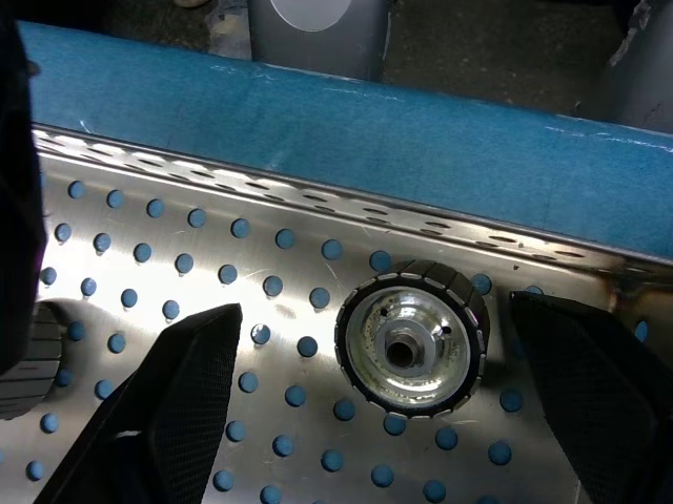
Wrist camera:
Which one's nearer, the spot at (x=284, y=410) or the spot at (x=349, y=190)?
The spot at (x=349, y=190).
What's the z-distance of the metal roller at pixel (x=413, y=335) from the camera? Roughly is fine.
10 centimetres.
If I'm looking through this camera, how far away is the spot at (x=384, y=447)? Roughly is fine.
11 centimetres.
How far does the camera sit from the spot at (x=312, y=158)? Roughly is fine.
11 centimetres.
